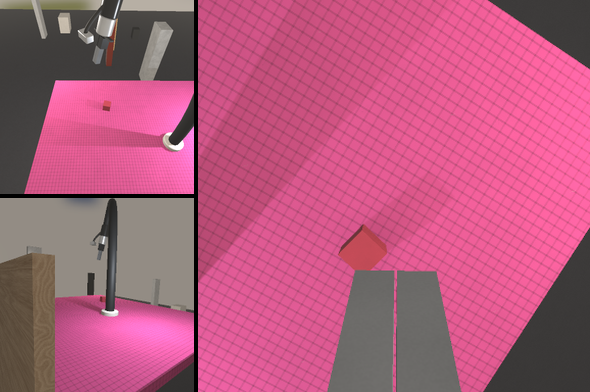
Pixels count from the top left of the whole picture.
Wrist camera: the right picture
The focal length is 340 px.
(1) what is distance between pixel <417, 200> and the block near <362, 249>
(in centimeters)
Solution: Somewhere around 9.5 centimeters.
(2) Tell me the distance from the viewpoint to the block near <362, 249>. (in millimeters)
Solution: I'd say 393 millimeters.
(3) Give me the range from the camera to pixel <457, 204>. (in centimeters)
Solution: Somewhere near 43.4 centimeters.
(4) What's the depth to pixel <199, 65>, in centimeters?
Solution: Around 40.4 centimeters.
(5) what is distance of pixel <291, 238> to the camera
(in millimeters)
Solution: 429 millimeters, roughly.
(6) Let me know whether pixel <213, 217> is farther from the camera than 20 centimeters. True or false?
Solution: True.
